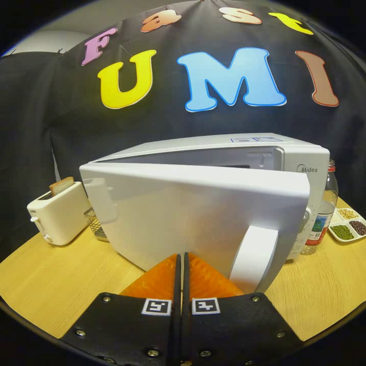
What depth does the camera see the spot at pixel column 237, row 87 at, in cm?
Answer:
44.4 centimetres
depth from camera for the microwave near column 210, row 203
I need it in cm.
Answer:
11.6 centimetres
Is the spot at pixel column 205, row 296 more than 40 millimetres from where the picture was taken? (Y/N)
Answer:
Y
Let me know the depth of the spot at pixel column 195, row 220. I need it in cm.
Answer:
13.1 centimetres
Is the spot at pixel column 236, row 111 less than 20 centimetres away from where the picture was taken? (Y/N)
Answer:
N
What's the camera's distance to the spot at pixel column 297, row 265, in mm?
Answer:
226 millimetres
